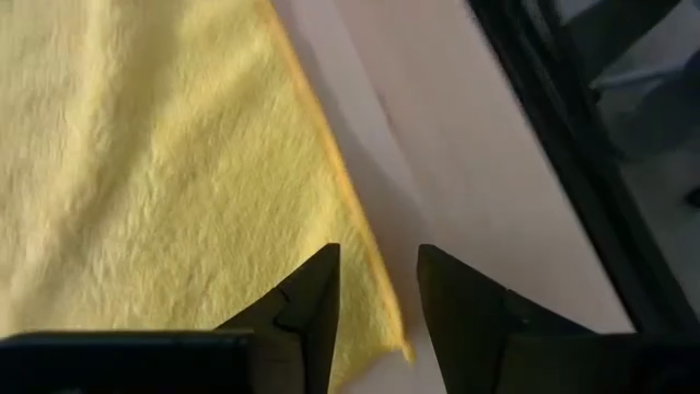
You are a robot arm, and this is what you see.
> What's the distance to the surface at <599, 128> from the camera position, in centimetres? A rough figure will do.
14
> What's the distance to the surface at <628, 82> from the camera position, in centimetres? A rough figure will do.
14
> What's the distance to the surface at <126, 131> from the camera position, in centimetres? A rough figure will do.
15
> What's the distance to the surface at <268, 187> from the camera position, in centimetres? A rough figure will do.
14
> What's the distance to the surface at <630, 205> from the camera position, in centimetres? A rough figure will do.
13
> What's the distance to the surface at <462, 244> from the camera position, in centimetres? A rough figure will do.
14
